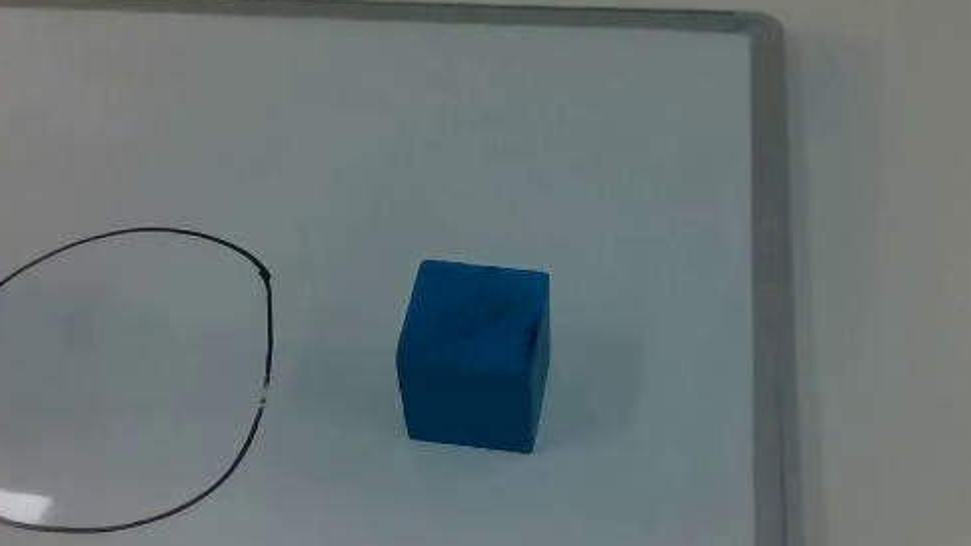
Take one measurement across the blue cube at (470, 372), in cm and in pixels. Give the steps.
Physical size: about 6.8 cm
Opposite edges: (463, 445), (482, 266)
Size in the image = sqrt((482 - 463)^2 + (445 - 266)^2) = 180 px
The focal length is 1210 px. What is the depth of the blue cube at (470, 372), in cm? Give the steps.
Depth = focal length * physical size / size in the image = 1210 * 6.8 / 180 = 45.7 cm
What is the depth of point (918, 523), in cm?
44.3
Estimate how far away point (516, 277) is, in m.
0.449
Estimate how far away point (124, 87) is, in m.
0.622
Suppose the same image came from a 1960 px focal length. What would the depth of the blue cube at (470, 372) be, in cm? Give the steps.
Depth = focal length * physical size / size in the image = 1960 * 6.8 / 180 = 74.0 cm
